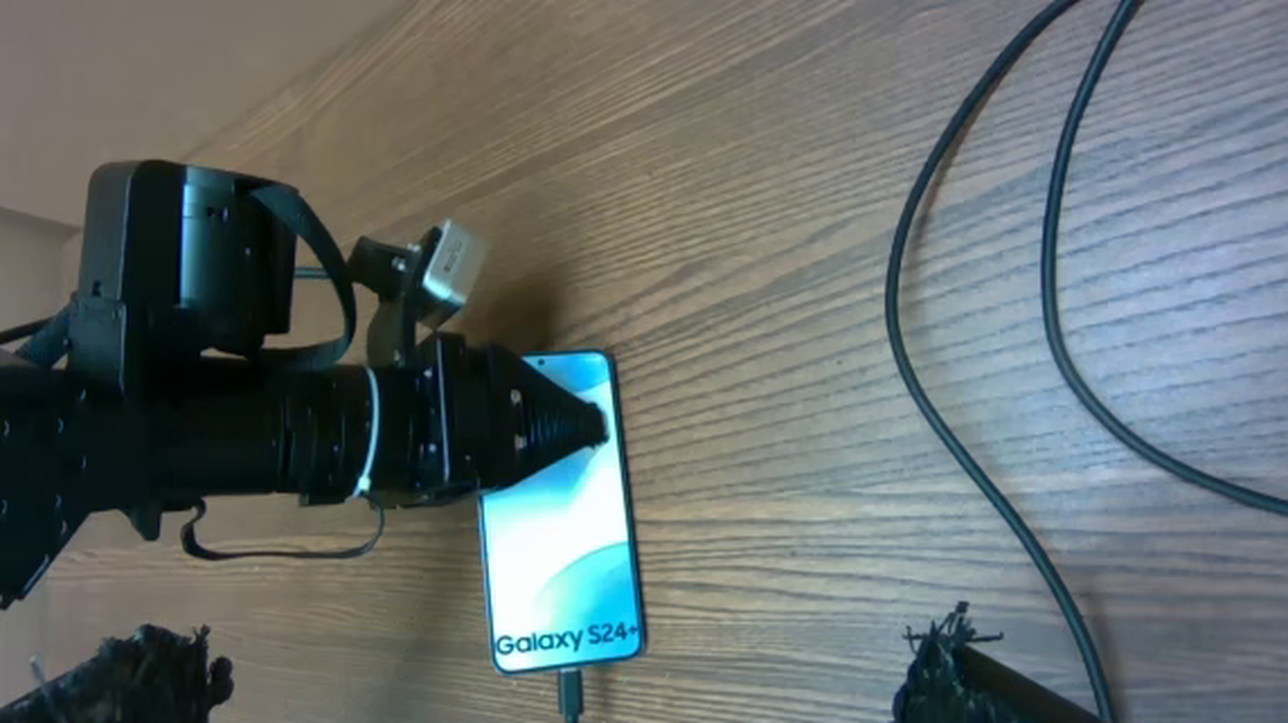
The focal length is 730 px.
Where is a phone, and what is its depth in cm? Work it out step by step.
Pixel: (559, 539)
Opposite edges: (481, 519), (628, 502)
Size in the image = sqrt((628 - 481)^2 + (519 - 502)^2) = 148 px
True size ≈ 7.6 cm
Depth = focal length * true size / size in the image = 730 * 7.6 / 148 = 37.5 cm
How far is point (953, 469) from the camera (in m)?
0.293
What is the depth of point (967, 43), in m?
0.303
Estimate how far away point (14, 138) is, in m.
0.682
